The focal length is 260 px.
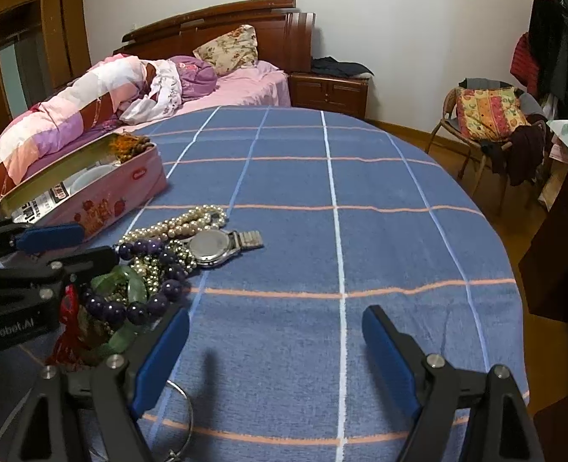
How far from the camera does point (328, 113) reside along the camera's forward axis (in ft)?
1.286

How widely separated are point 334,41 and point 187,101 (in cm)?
127.7

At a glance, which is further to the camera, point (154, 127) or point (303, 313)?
point (154, 127)

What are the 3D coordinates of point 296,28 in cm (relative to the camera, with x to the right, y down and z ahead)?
(10.8, -140.8, 139.2)

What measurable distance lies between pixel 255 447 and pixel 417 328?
108 mm

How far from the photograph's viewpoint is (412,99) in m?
1.683

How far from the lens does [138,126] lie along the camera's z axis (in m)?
0.866

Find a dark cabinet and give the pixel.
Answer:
[567, 246]

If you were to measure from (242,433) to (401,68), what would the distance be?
7.182 ft

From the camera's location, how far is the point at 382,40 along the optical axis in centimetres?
144.5

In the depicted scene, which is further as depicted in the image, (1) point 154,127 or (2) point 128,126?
(2) point 128,126

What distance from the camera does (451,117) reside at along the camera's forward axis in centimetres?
111.5

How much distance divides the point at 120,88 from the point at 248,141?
948 mm

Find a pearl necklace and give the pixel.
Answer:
[179, 226]

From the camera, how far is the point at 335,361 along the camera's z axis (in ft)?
0.402

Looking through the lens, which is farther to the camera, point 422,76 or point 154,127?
point 422,76

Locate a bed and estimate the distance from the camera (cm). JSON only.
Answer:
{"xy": [153, 86], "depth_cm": 94.5}

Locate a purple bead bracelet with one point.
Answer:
(141, 310)

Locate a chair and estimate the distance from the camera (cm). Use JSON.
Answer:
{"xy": [450, 104], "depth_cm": 108.5}

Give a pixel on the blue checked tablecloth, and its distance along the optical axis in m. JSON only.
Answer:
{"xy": [323, 246], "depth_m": 0.188}

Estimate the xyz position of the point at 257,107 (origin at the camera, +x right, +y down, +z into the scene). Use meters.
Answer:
(-0.046, -0.220, 0.422)

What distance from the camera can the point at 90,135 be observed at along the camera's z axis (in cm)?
80.2

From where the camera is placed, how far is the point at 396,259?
0.173 m
